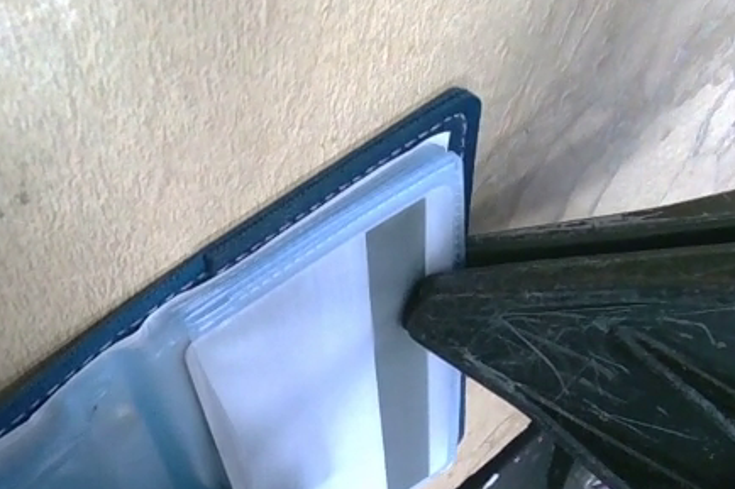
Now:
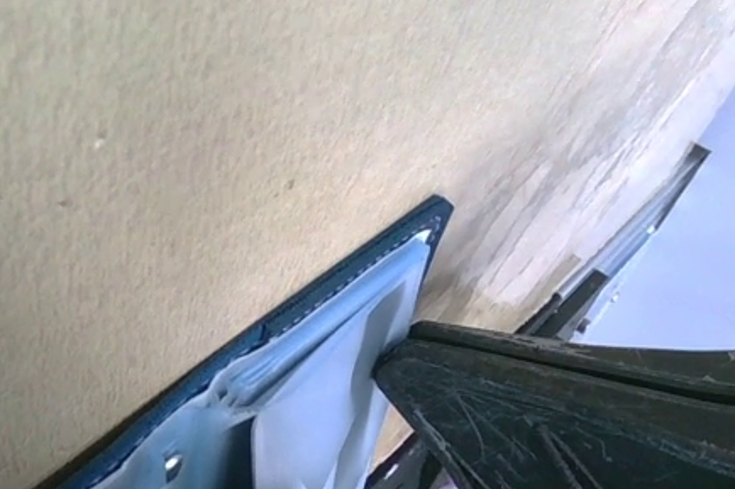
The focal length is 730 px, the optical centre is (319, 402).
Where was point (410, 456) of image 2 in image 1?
[524, 458]
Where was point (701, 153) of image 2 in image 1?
out of view
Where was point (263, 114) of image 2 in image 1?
out of view
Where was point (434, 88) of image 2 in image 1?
[259, 43]
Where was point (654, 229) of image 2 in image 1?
out of view
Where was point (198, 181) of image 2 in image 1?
out of view
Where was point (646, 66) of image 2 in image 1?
out of view
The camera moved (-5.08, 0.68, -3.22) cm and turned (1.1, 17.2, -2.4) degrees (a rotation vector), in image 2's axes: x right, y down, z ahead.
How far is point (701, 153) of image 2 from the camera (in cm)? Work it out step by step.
In image 1: out of view, so can't triangulate
Depth by eye ≈ 56.4 cm
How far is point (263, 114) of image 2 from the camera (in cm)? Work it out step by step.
In image 1: out of view, so can't triangulate
Depth by eye ≈ 8.5 cm
